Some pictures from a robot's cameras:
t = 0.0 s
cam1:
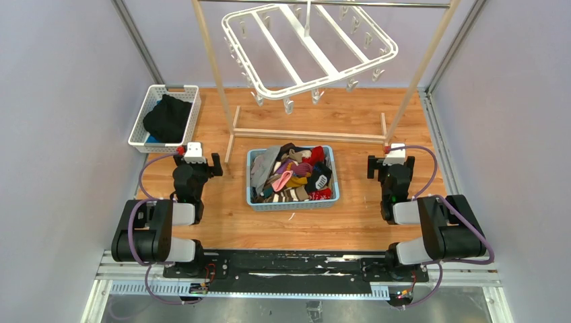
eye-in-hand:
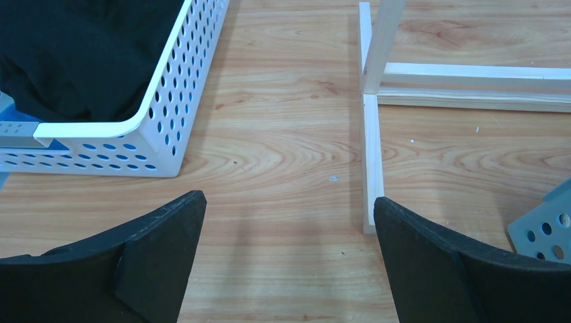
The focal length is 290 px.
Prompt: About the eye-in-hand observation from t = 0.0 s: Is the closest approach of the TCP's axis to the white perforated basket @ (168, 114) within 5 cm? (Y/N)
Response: N

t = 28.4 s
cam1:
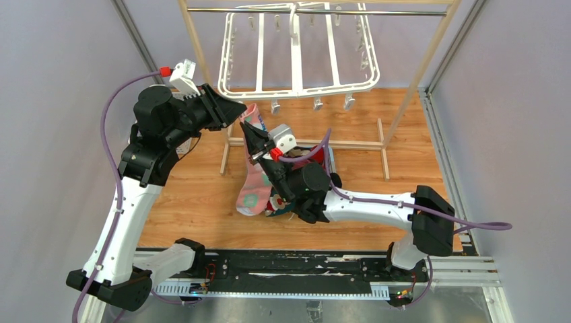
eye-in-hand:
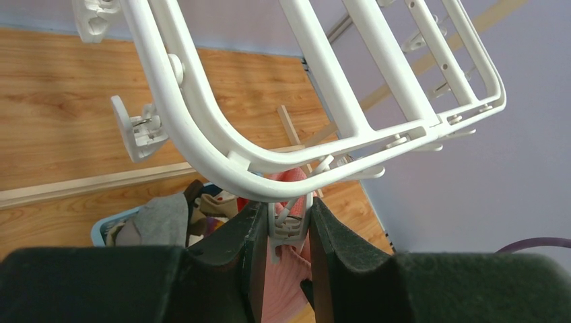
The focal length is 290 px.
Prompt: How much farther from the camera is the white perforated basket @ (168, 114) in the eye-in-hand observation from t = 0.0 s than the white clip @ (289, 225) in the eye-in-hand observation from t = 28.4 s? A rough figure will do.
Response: 9 cm

